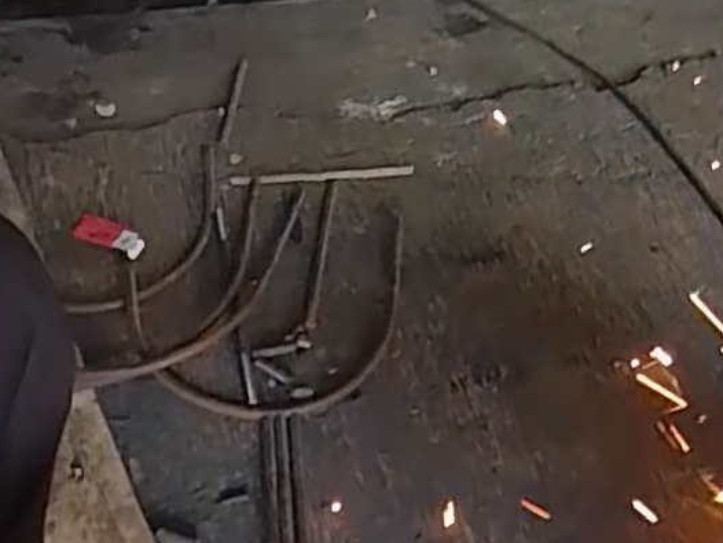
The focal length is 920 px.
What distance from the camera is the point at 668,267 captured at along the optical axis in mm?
1044

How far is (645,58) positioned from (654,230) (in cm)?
49.9

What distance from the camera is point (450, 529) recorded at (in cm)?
78.5

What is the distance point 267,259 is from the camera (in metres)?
0.993

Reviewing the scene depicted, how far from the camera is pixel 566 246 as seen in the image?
1067 mm

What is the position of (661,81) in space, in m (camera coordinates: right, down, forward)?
(0.444, -0.280, 1.359)

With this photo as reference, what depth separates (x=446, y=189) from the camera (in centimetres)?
113.1

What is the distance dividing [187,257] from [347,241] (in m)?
0.178

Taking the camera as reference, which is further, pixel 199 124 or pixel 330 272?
pixel 199 124

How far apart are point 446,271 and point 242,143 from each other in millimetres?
308

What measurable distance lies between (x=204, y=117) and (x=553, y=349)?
1.789 ft

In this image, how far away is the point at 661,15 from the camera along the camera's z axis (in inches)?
60.34

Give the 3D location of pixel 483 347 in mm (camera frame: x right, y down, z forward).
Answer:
(125, 78, 948)

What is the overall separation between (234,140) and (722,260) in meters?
0.598

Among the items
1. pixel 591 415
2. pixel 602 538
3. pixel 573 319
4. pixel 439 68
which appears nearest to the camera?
pixel 602 538

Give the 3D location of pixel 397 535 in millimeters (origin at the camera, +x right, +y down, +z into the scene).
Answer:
(31, 223, 781)

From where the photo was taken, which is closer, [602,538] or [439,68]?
[602,538]

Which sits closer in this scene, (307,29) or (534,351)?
(534,351)

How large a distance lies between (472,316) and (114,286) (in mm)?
383

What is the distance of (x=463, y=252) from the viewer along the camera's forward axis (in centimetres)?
106.0

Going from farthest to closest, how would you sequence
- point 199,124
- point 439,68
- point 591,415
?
point 439,68 → point 199,124 → point 591,415

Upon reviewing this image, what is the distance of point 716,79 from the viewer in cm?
135.1

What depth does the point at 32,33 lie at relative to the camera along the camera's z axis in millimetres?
1390
